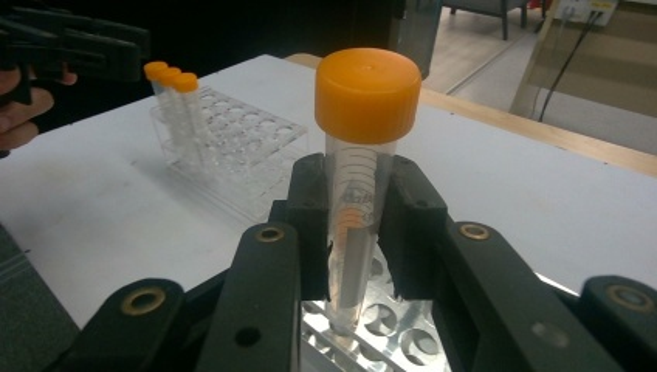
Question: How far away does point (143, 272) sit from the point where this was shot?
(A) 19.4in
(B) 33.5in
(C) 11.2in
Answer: C

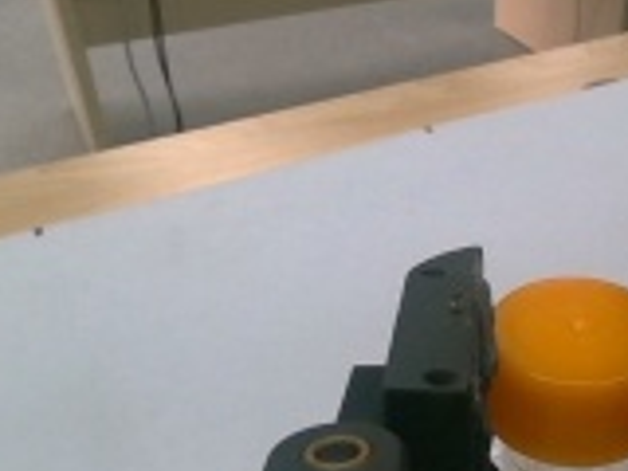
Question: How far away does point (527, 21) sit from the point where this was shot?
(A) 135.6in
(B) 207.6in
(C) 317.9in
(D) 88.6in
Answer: D

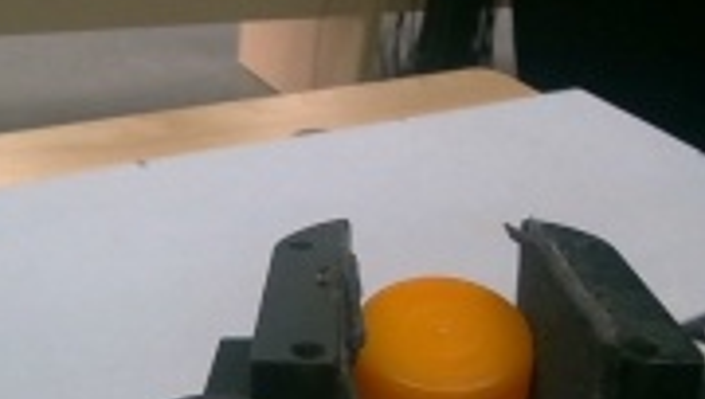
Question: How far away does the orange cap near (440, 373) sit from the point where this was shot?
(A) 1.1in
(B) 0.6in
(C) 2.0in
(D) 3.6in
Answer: D

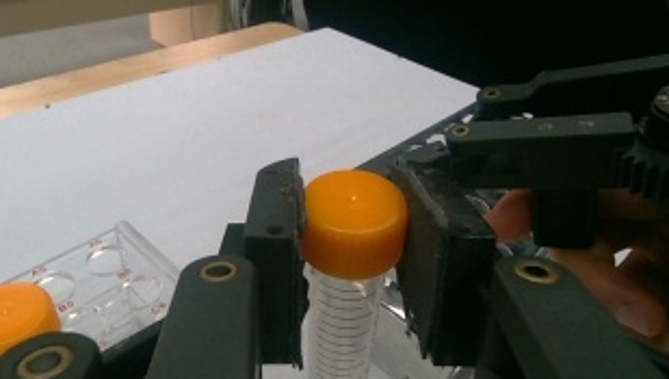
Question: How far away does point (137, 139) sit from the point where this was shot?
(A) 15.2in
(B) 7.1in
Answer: A

